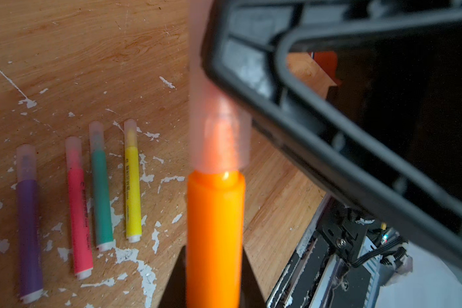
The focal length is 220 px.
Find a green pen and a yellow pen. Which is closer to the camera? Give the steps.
Green pen: at (104, 238), depth ~ 22.1 cm
Yellow pen: at (132, 183), depth ~ 25.4 cm
Depths: 22.1 < 25.4
Closer: green pen
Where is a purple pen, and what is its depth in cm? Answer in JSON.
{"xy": [31, 278], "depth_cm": 18.9}
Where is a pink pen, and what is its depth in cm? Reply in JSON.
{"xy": [80, 228], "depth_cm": 21.7}
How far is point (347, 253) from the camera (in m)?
0.330
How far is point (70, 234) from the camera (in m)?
0.222
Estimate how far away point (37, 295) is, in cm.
18.8
